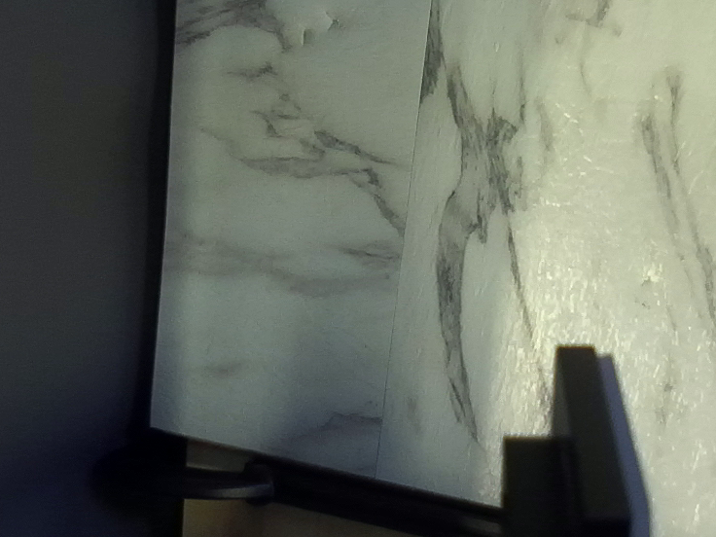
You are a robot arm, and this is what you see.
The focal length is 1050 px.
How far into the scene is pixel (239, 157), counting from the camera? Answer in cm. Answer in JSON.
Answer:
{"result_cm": 65.4}
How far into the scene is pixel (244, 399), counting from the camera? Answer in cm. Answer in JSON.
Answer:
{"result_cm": 67.4}
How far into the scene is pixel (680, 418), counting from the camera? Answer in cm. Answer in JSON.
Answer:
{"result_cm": 57.6}
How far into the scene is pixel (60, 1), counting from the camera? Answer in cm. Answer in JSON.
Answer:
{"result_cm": 59.5}
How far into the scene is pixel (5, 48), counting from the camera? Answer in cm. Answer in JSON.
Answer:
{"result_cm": 56.8}
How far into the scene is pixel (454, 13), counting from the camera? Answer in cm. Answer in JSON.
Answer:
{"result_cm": 59.7}
